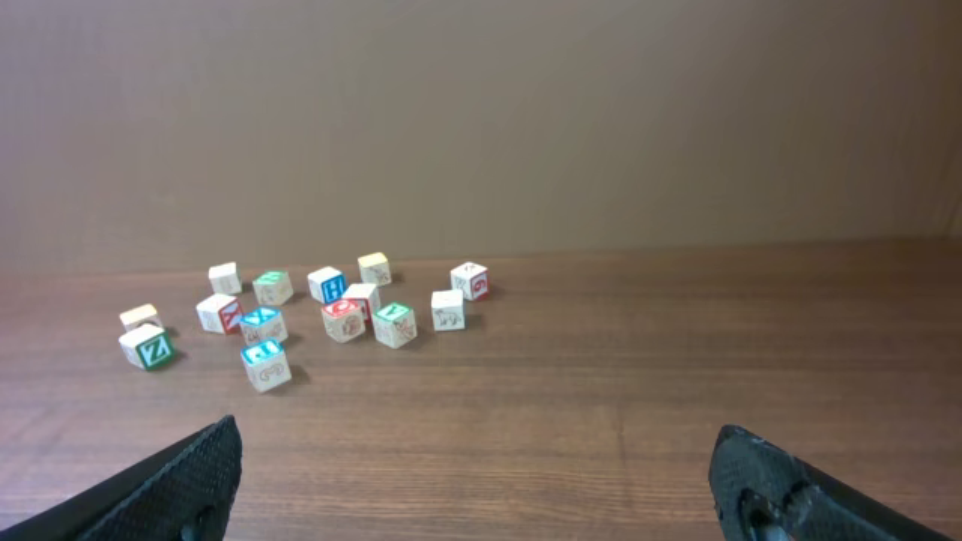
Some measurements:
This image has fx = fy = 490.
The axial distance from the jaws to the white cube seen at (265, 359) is 10.5 inches.
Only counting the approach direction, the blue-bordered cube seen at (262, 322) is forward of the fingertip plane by 12.9 inches.
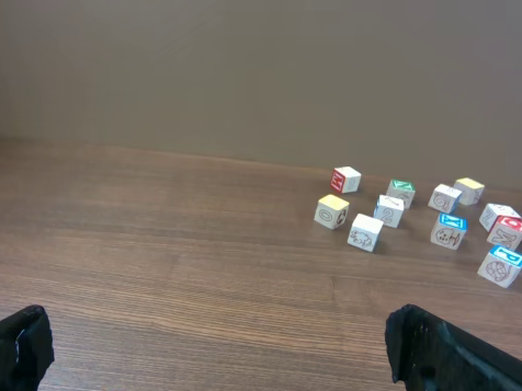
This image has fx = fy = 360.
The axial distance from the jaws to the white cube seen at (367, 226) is 11.2 inches.
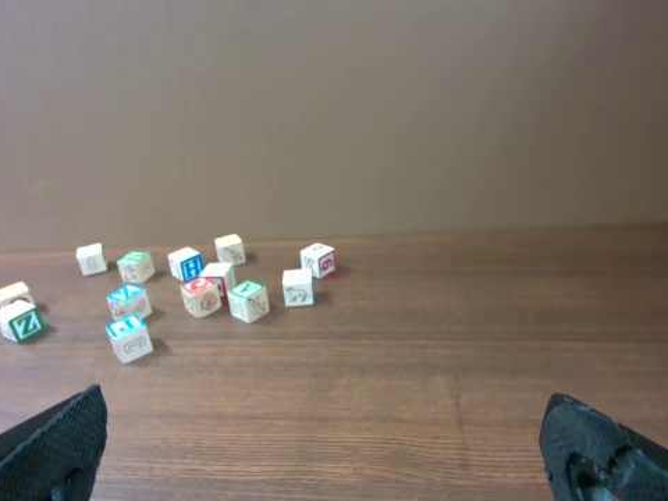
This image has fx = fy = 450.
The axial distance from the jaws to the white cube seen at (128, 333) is 10.6 inches.
